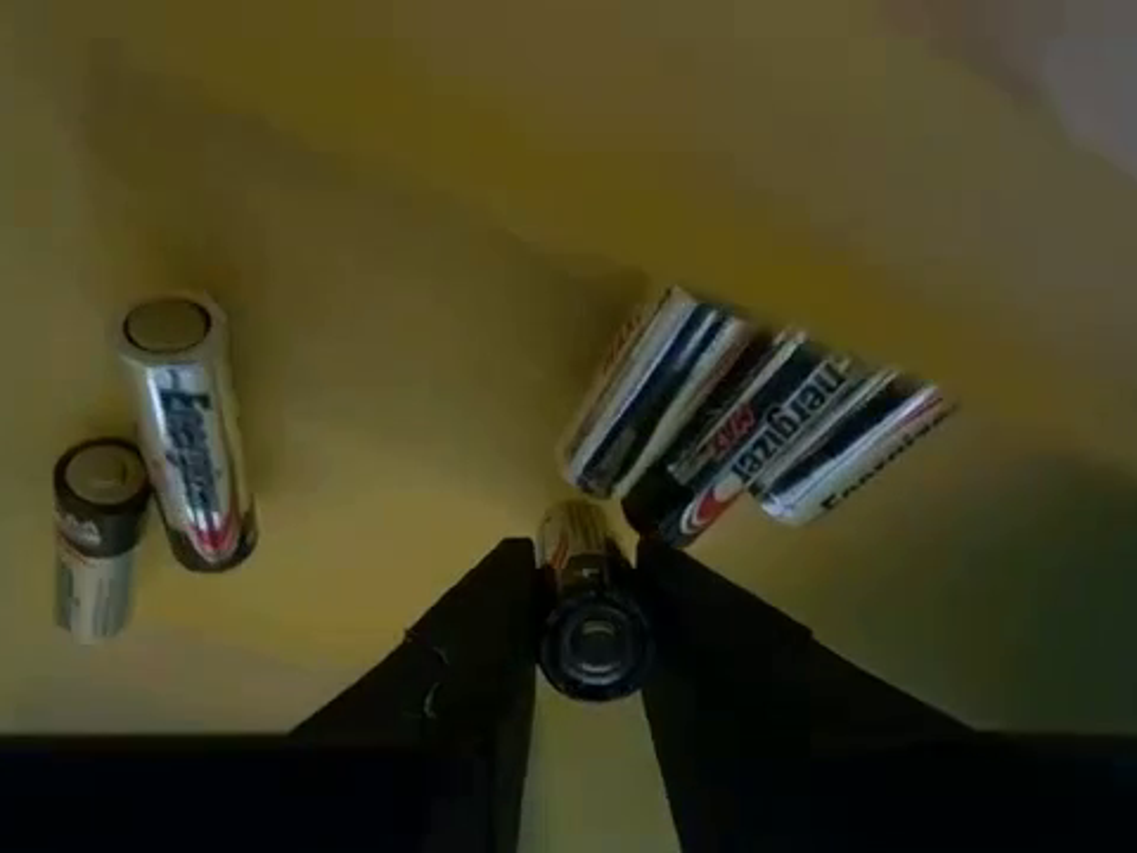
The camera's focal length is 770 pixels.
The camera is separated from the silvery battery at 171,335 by 9.8 cm.
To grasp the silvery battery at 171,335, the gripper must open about 1.3 cm.
